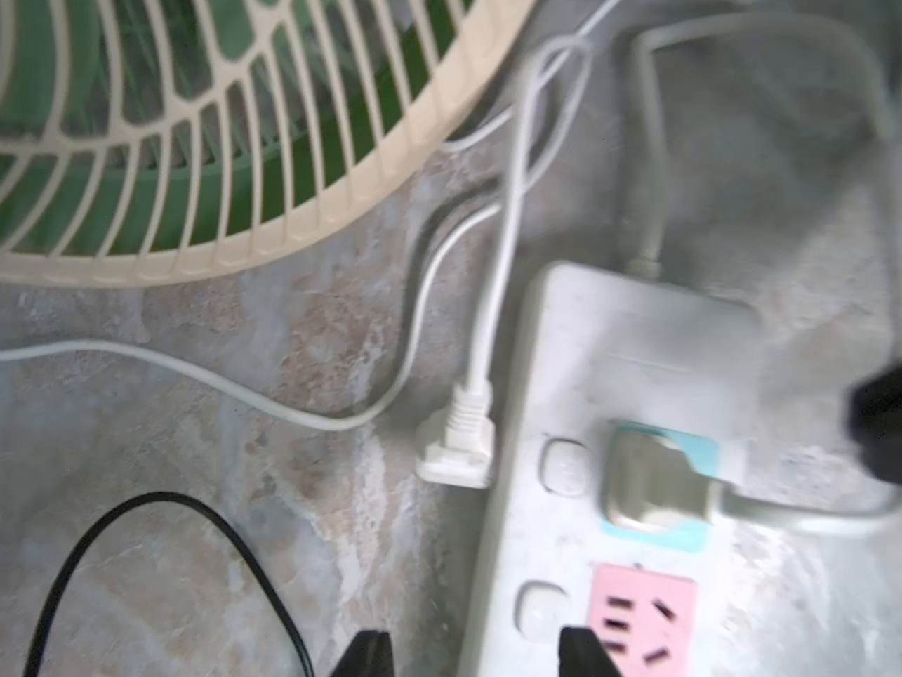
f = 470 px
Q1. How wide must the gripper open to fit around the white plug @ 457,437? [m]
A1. 0.026 metres.

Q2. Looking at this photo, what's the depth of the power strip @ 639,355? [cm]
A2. 14.7 centimetres.

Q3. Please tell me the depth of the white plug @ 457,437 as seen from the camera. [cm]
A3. 14.8 centimetres.

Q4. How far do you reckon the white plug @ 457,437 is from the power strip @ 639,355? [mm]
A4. 62 millimetres.

